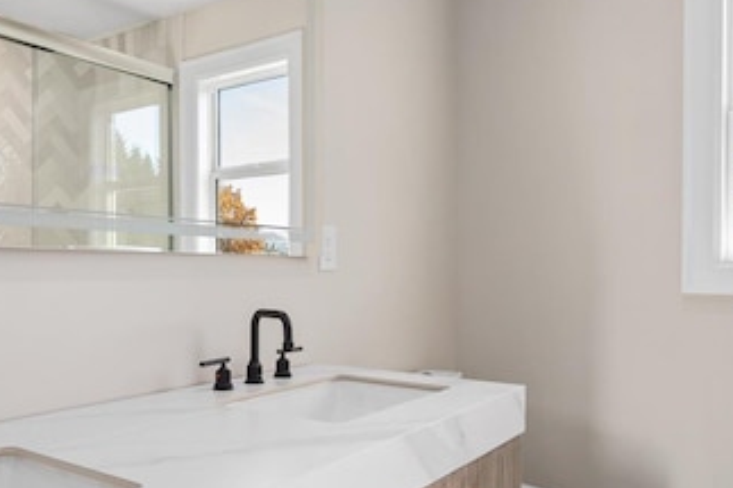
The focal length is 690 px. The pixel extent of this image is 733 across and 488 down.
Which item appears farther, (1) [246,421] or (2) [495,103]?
(2) [495,103]

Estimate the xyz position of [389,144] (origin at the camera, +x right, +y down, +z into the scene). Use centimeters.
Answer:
(6, -32, 227)

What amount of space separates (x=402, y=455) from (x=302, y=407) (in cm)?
51

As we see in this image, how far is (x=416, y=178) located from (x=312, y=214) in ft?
2.19

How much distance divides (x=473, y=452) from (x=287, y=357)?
53cm

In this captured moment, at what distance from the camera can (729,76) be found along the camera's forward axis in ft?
7.69

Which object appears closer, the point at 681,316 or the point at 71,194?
the point at 71,194

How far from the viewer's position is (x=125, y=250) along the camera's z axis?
1.33m

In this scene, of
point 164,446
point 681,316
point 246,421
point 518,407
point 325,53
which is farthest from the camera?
point 681,316

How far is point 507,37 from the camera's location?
2657 mm

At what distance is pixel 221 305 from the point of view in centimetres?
157

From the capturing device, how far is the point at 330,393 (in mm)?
1647

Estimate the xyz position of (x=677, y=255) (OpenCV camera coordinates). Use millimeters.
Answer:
(985, 41, 2338)

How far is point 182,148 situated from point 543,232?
1.51 metres

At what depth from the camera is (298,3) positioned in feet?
6.03

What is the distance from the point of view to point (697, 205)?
2318 mm

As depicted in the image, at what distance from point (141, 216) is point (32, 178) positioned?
0.26m

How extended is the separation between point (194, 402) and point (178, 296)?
0.88ft

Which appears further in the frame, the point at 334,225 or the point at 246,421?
the point at 334,225

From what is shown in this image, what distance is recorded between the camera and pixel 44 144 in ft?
3.80

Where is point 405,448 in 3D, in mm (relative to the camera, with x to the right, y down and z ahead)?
(56, 321, 1082)

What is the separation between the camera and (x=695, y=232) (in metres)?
2.32

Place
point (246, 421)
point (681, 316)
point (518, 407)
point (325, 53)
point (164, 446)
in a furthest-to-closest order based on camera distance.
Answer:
point (681, 316) → point (325, 53) → point (518, 407) → point (246, 421) → point (164, 446)
